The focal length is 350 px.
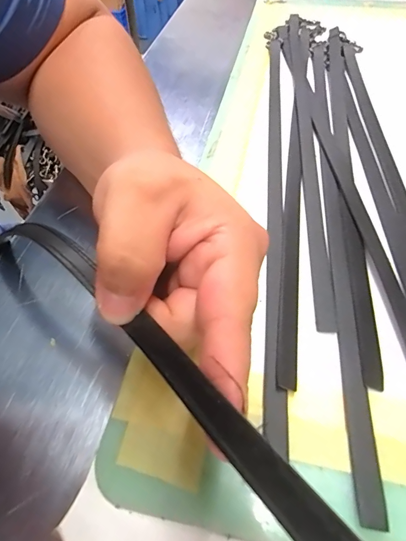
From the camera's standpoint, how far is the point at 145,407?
181 millimetres

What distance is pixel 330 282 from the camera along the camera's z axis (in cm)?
22.3

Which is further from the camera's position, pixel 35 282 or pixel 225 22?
pixel 225 22

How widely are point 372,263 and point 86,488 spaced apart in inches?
8.12

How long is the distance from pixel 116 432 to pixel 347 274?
166 mm

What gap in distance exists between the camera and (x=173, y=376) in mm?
125

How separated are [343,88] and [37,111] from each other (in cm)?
30.8

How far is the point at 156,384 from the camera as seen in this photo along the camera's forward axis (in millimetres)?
187

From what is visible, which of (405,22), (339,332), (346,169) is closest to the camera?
(339,332)

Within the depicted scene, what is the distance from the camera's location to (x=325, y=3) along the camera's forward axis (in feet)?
1.789

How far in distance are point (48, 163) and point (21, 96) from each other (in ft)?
1.467

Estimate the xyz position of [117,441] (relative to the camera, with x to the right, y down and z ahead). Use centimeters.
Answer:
(-4.2, 8.4, 17.2)

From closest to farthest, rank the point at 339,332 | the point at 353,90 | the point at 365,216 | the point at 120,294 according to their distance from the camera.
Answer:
1. the point at 120,294
2. the point at 339,332
3. the point at 365,216
4. the point at 353,90

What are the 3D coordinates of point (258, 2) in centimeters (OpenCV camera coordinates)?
(9.1, -43.4, 56.8)

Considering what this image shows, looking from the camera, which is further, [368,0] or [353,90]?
[368,0]

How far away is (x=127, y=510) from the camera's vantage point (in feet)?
0.512

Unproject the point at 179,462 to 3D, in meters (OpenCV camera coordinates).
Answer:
(-0.011, 0.091, 0.166)

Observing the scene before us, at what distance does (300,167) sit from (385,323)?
0.152 metres

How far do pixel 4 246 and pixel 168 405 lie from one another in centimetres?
17.4

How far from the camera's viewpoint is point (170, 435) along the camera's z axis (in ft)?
0.567

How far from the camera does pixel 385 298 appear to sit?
8.49 inches

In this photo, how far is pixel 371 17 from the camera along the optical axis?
0.524 m
